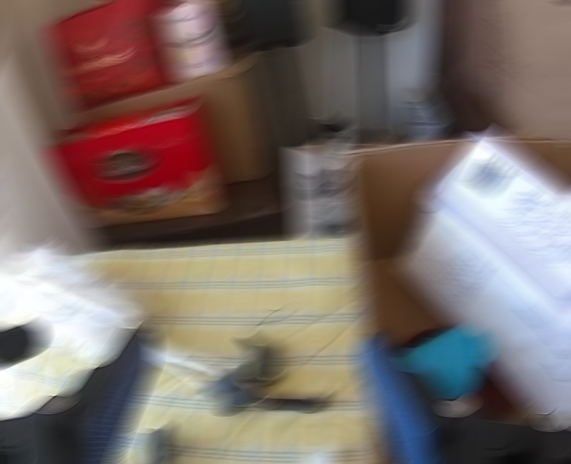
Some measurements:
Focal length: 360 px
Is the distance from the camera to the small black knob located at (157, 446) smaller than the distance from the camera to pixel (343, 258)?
yes
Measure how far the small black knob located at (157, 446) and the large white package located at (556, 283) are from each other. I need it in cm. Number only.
32.7
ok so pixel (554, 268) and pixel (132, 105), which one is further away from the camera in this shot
pixel (132, 105)
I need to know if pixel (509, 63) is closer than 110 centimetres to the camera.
yes
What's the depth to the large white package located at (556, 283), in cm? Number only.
19.5
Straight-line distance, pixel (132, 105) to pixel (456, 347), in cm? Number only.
68.8
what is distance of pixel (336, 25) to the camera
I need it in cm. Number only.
79.4
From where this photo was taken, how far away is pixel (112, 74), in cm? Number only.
59.9
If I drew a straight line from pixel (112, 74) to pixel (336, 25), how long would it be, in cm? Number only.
55.3
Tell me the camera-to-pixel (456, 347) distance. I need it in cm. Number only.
23.5
